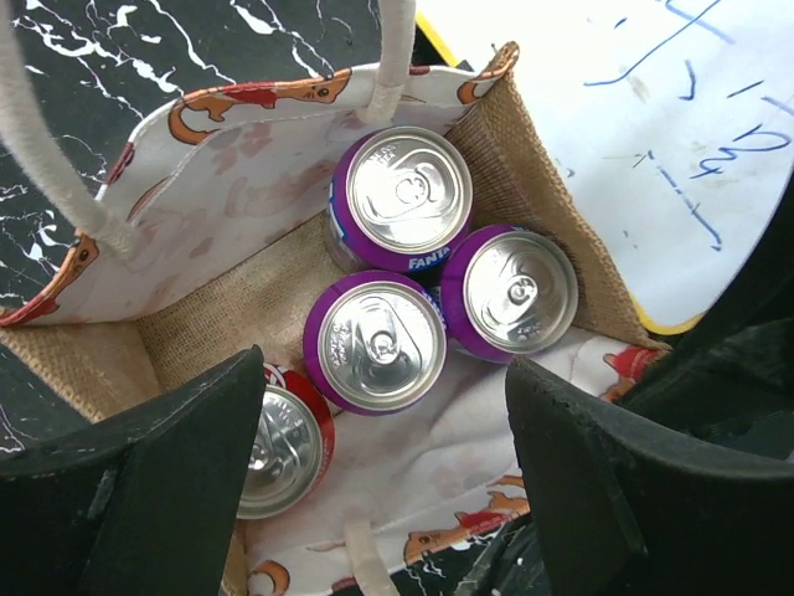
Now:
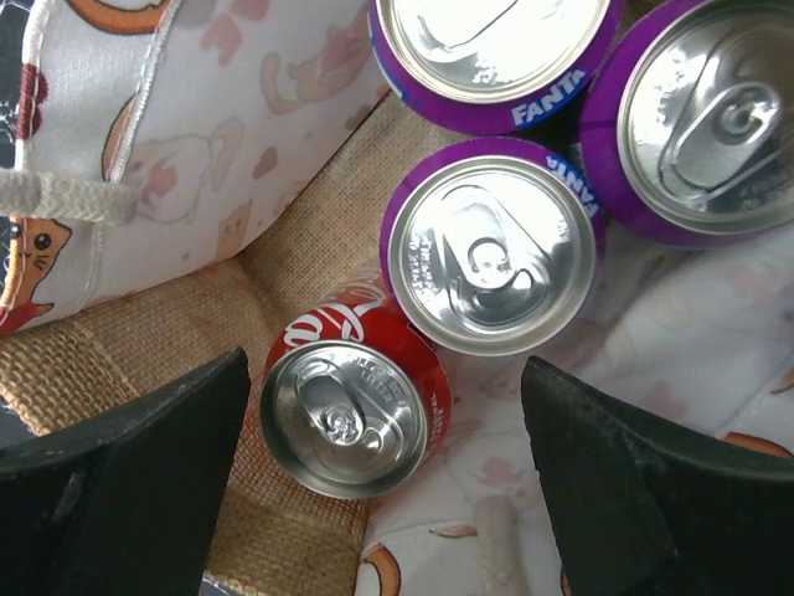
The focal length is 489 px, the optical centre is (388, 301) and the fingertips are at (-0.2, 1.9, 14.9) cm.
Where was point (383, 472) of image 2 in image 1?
[279, 497]
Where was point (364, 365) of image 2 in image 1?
[283, 407]
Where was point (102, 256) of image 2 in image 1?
[96, 281]
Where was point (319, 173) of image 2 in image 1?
[231, 269]
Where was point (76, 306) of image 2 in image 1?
[62, 316]
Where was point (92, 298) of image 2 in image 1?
[72, 313]
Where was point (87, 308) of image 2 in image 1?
[61, 323]
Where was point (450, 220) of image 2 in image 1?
[363, 316]
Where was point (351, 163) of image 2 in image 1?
[259, 268]
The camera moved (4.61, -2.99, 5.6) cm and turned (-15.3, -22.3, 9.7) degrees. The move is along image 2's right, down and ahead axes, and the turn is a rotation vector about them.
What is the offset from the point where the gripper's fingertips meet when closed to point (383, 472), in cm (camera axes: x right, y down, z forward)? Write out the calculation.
In image 1: (279, 497)
Lens distortion: small
Corrected for the turn = (279, 497) rotated by (15.3, 22.3, -9.7) degrees = (495, 355)
Shift in y = 355 - 472 = -117 px
Pixels from centre = 355 - 301 = 54 px
Depth = (focal length * move down - pixels from centre * move ahead) / shift = (489 * (-2.99) - 54 * 5.6) / (-117) = (-1462.11 - 302.4) / (-117) = -1764.51 / (-117) = 15.1 cm
Right of the camera = (x - centre x) * depth / focal length = (383 - 388) * 15.1 / 489 = -0.2 cm
Down from the camera = (y - centre y) * depth / focal length = (472 - 301) * 15.1 / 489 = 5.3 cm
From the fingertips = (right, down, depth) - fingertips = (-0.2, 5.3, 15.1) - (-0.2, 1.9, 14.9) = (0.0, 3.4, 0.2) cm
Between the fingers? no
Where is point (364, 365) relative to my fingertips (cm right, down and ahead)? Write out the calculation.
In image 1: (283, 407)
Lens distortion: small
Corrected for the turn = (283, 407) rotated by (15.3, 22.3, -9.7) degrees = (484, 273)
Shift in x = 484 - 364 = 120 px
Pixels from centre = 484 - 388 = 96 px
Depth = (focal length * move right - pixels from centre * move ahead) / shift = (489 * 4.61 - 96 * 5.6) / 120 = (2254.29 - 537.6) / 120 = 1716.69 / 120 = 14.3 cm
Right of the camera = (x - centre x) * depth / focal length = (364 - 388) * 14.3 / 489 = -0.7 cm
Down from the camera = (y - centre y) * depth / focal length = (365 - 301) * 14.3 / 489 = 1.9 cm
From the fingertips = (right, down, depth) - fingertips = (-0.7, 1.9, 14.3) - (-0.2, 1.9, 14.9) = (-0.5, 0.0, -0.6) cm
Between the fingers? yes
